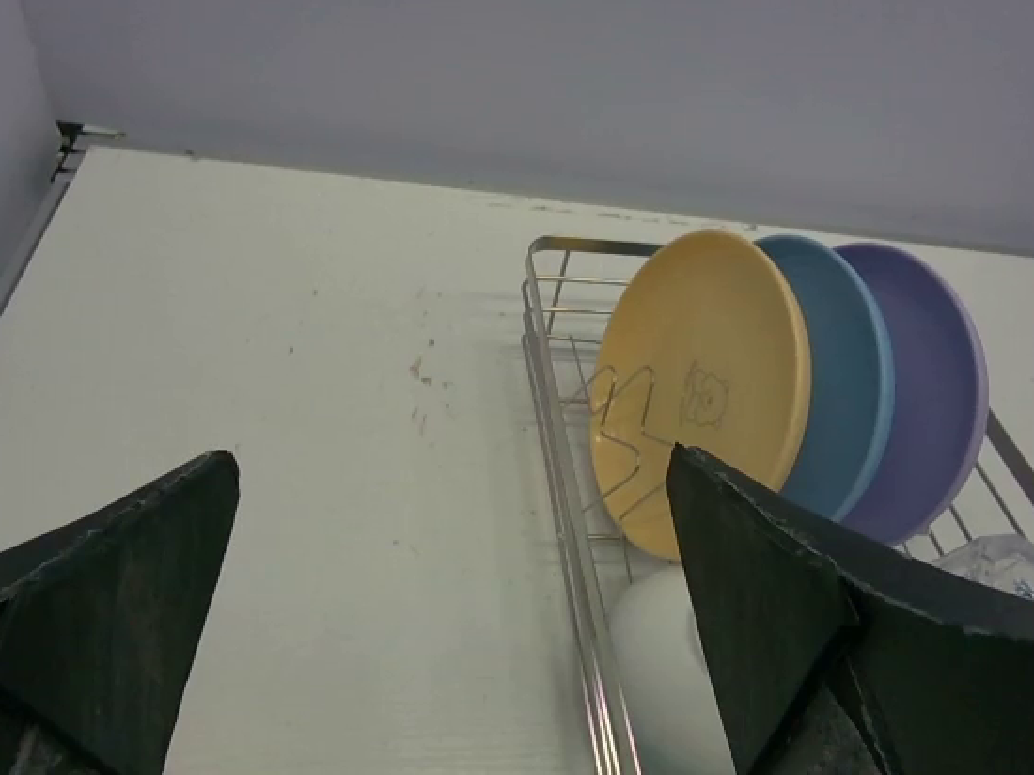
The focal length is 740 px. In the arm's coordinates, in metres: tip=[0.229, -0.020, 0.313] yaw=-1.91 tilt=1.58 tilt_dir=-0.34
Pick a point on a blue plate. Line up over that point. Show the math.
Blue plate: pixel (852, 407)
Spot straight below the gripper: (376, 774)
Gap right in the image ≈ 0.226 m
Gap up in the image ≈ 0.146 m
Image right, in the arm's axes = (cos(yaw), sin(yaw)) = (cos(-1.91), sin(-1.91)) = (-0.333, -0.943)
Image up, in the arm's axes = (-sin(yaw), cos(yaw)) = (0.943, -0.333)
Move = gap right * image right + gap up * image up = 0.226 * (-0.333, -0.943) + 0.146 * (0.943, -0.333) = (0.062, -0.262) m
Target = tip + move = (0.229, -0.020) + (0.062, -0.262) = (0.291, -0.282) m
Length of the move = sqrt(0.062^2 + (-0.262)^2) = 0.269 m
Lined up before the move (within 0.02 m)? 0.269 >= 0.02, so no
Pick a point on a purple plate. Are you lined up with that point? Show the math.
Purple plate: pixel (939, 418)
Spot straight below the gripper: (376, 774)
Gap right in the image ≈ 0.285 m
Gap up in the image ≈ 0.150 m
Image right, in the arm's axes = (cos(yaw), sin(yaw)) = (cos(-1.91), sin(-1.91)) = (-0.333, -0.943)
Image up, in the arm's axes = (-sin(yaw), cos(yaw)) = (0.943, -0.333)
Move = gap right * image right + gap up * image up = 0.285 * (-0.333, -0.943) + 0.150 * (0.943, -0.333) = (0.047, -0.319) m
Target = tip + move = (0.229, -0.020) + (0.047, -0.319) = (0.276, -0.339) m
Length of the move = sqrt(0.047^2 + (-0.319)^2) = 0.322 m
Lined up (within 0.02 m)? 0.322 >= 0.02, so no
